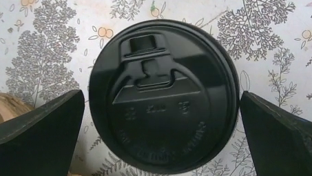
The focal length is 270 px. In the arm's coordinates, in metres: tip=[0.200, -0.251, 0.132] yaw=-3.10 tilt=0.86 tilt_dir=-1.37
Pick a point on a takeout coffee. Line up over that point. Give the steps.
Takeout coffee: pixel (163, 94)
Where the gripper would land: (162, 98)
Error right in the image ≈ 0.001 m
Error up in the image ≈ 0.002 m
Image right, in the arm's axes = (cos(yaw), sin(yaw)) = (cos(-3.10), sin(-3.10)) = (-0.999, -0.042)
Image up, in the arm's axes = (-sin(yaw), cos(yaw)) = (0.042, -0.999)
Move = error right × image right + error up × image up = 0.001 × (-0.999, -0.042) + 0.002 × (0.042, -0.999) = (-0.001, -0.002) m
Target = tip + move = (0.200, -0.251) + (-0.001, -0.002) = (0.199, -0.253) m
Distance to move = √((-0.001)² + (-0.002)²) = 0.002 m
Already lined up (within 0.02 m)? 0.002 < 0.02, so yes
